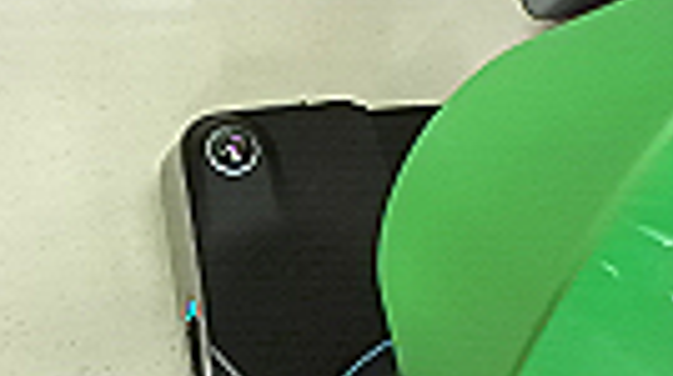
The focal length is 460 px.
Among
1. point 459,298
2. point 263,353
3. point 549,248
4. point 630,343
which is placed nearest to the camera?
point 549,248

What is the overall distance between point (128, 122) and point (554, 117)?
2.542 feet

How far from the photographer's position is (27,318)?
66.8 centimetres

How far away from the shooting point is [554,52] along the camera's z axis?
0.441 feet

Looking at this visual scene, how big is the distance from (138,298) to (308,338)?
392 millimetres

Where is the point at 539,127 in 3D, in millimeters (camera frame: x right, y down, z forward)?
(53, -16, 120)

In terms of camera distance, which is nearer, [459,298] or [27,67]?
[459,298]

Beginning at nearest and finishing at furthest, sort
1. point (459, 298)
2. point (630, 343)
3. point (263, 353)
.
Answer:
point (459, 298), point (630, 343), point (263, 353)

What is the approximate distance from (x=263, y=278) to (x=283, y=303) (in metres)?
0.031

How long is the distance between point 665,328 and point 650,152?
116 millimetres

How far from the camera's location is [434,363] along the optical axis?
134 mm

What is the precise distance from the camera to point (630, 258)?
18.4cm

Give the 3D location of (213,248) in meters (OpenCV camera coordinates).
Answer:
(-0.119, 0.059, 0.438)

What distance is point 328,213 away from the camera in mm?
481

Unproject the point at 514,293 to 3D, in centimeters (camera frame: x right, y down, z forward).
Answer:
(4.3, 2.6, 11.0)

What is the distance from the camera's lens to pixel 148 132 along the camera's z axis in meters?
0.771

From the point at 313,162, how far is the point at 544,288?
412mm

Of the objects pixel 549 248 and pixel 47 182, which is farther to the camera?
pixel 47 182

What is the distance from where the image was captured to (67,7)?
31.42 inches

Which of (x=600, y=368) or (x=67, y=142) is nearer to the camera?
(x=600, y=368)

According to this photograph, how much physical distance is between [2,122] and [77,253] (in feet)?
0.806

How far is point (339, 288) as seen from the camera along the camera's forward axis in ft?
1.457

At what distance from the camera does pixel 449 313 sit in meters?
0.130
